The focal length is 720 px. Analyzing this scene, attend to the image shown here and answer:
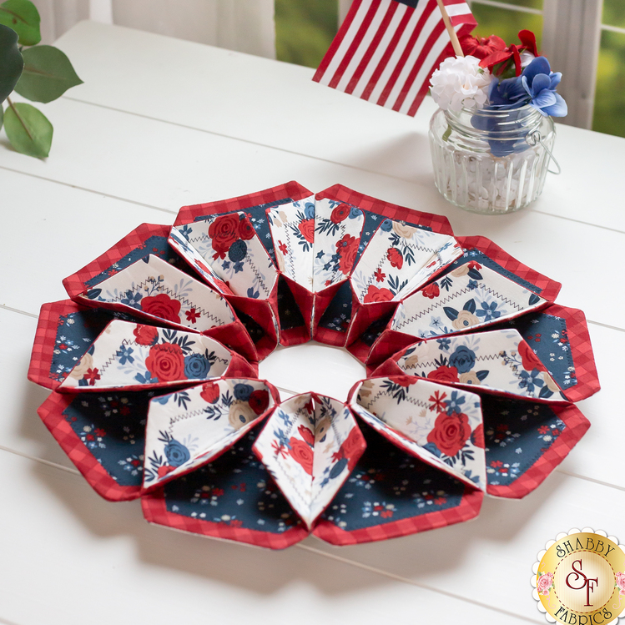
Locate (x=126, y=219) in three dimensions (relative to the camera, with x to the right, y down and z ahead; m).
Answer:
(-0.26, -0.13, 0.99)

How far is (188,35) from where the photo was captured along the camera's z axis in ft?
4.81

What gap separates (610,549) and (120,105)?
37.9 inches

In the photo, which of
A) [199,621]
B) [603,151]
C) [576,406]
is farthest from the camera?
[603,151]

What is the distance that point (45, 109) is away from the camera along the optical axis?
1169mm

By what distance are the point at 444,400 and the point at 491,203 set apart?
37 centimetres

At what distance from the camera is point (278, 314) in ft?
2.75

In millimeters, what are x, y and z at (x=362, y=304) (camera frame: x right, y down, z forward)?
(56, -9, 808)

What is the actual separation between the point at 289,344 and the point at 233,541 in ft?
0.86

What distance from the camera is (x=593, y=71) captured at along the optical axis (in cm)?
121

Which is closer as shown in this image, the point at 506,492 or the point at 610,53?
the point at 506,492

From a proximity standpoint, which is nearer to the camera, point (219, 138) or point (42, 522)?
point (42, 522)

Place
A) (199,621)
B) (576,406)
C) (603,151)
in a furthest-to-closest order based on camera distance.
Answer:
(603,151)
(576,406)
(199,621)

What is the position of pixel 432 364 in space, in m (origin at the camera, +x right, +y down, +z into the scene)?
(0.13, 0.05, 0.76)

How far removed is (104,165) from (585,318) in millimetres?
711

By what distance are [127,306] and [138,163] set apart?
357 millimetres

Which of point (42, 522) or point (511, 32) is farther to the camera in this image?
point (511, 32)

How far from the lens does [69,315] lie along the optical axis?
811 millimetres

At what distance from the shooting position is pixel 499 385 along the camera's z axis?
729 mm

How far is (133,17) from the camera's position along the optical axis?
1461 mm

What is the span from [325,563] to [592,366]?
345 mm

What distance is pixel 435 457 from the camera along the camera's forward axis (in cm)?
67

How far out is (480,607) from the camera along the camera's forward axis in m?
0.61
